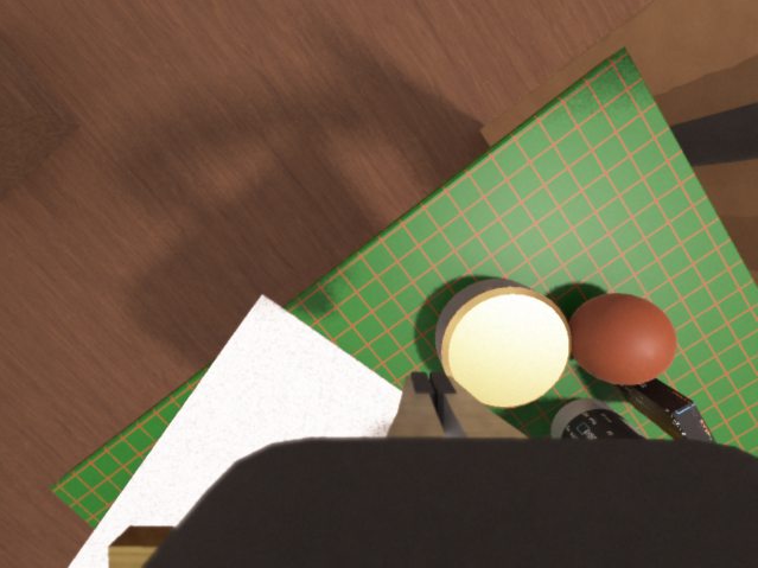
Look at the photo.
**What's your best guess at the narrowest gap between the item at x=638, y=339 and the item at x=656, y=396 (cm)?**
0.8

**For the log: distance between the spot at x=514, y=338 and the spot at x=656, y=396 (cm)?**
9.6

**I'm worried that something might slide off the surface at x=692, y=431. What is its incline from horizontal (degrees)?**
0

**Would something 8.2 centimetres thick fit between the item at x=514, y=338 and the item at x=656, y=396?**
No

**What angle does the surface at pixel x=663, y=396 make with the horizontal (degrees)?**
90

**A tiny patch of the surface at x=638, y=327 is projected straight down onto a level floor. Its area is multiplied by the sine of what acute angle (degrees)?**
55

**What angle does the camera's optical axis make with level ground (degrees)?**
78

